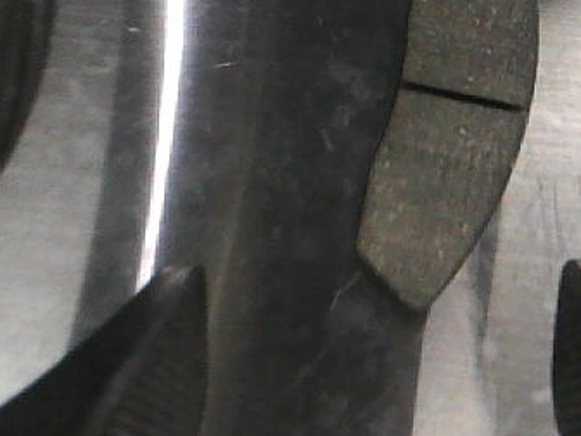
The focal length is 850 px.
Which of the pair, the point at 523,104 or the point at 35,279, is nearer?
the point at 523,104

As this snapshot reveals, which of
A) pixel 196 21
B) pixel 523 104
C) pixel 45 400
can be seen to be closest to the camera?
pixel 45 400

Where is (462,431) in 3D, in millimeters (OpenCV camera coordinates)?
(46, 56, 233)

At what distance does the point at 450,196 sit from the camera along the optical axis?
0.219 metres

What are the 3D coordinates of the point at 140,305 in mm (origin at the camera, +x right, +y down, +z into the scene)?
(-17, 10, 103)

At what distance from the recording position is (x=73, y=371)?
0.293ft

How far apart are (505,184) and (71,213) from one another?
120 mm

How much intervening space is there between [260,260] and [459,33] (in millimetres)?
83

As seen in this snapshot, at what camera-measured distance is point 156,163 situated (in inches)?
9.64

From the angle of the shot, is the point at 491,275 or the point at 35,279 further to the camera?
the point at 35,279

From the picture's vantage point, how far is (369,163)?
23.1 cm

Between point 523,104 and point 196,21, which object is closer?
point 523,104

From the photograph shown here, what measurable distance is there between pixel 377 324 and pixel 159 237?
0.213 feet

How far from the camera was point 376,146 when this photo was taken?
22.9cm

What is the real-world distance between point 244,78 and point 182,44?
20 mm

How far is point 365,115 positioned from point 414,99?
0.016 meters

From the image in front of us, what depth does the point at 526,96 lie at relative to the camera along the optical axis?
213 mm

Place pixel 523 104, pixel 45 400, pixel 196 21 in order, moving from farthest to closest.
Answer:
pixel 196 21, pixel 523 104, pixel 45 400

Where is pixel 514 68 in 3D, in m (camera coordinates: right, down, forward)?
(0.057, -0.038, 0.213)

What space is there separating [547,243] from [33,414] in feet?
0.552

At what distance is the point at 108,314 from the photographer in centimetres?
25.0

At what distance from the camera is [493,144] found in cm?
21.5

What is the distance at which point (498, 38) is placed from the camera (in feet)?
0.700
